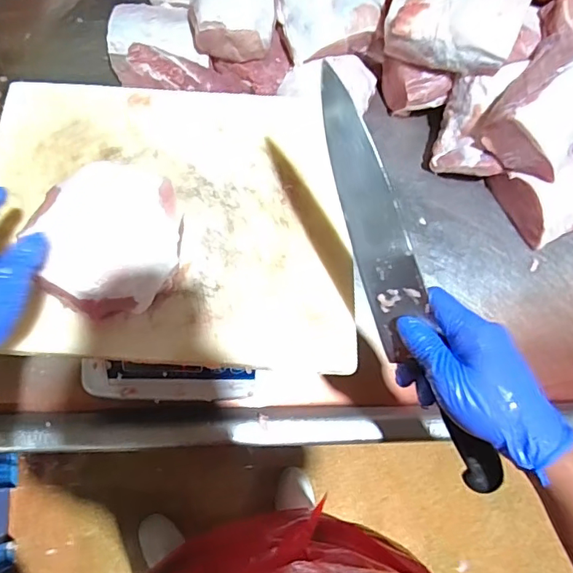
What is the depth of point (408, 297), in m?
0.390
